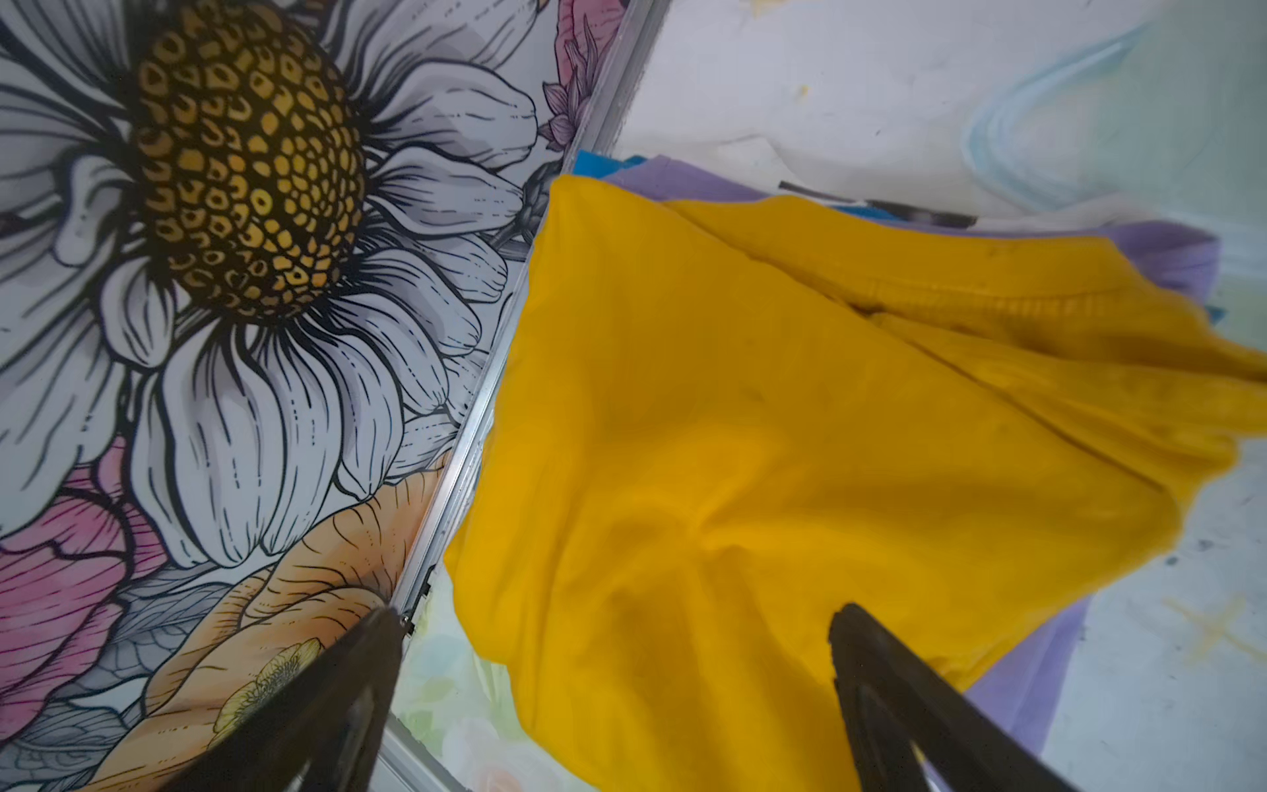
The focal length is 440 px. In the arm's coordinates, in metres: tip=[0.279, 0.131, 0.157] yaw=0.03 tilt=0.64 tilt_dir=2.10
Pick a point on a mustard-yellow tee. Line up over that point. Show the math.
Mustard-yellow tee: at (720, 445)
Going straight down, the gripper lands at: (682, 546)
Error right in the image: about 0.015 m
Error up in the image: about 0.035 m
Image right, in the arm's axes = (cos(yaw), sin(yaw)) = (cos(0.03), sin(0.03)) = (1.000, 0.030)
Image up, in the arm's axes = (-sin(yaw), cos(yaw)) = (-0.030, 1.000)
Move = error right * image right + error up * image up = 0.015 * (1.000, 0.030) + 0.035 * (-0.030, 1.000) = (0.014, 0.035) m
New position = tip + move = (0.279, 0.131) + (0.014, 0.035) = (0.293, 0.166) m
Distance to move = sqrt(0.014^2 + 0.035^2) = 0.038 m
Lined up before moving (within 0.02 m)? 0.038 >= 0.02, so no
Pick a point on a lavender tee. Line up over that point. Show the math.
Lavender tee: at (686, 179)
Going straight down, the gripper lands at: (682, 546)
Error right in the image: about -0.001 m
Error up in the image: about 0.148 m
Image right, in the arm's axes = (cos(yaw), sin(yaw)) = (cos(0.03), sin(0.03)) = (1.000, 0.030)
Image up, in the arm's axes = (-sin(yaw), cos(yaw)) = (-0.030, 1.000)
Move = error right * image right + error up * image up = -0.001 * (1.000, 0.030) + 0.148 * (-0.030, 1.000) = (-0.005, 0.148) m
New position = tip + move = (0.279, 0.131) + (-0.005, 0.148) = (0.274, 0.279) m
Distance to move = sqrt((-0.005)^2 + 0.148^2) = 0.148 m
Lined up before moving (within 0.02 m)? 0.148 >= 0.02, so no
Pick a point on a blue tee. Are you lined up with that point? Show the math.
Blue tee: at (596, 164)
Going straight down, the gripper lands at: (682, 546)
Error right in the image: about -0.047 m
Error up in the image: about 0.166 m
Image right, in the arm's axes = (cos(yaw), sin(yaw)) = (cos(0.03), sin(0.03)) = (1.000, 0.030)
Image up, in the arm's axes = (-sin(yaw), cos(yaw)) = (-0.030, 1.000)
Move = error right * image right + error up * image up = -0.047 * (1.000, 0.030) + 0.166 * (-0.030, 1.000) = (-0.052, 0.165) m
New position = tip + move = (0.279, 0.131) + (-0.052, 0.165) = (0.227, 0.296) m
Distance to move = sqrt((-0.052)^2 + 0.165^2) = 0.173 m
Lined up (within 0.02 m)? 0.173 >= 0.02, so no
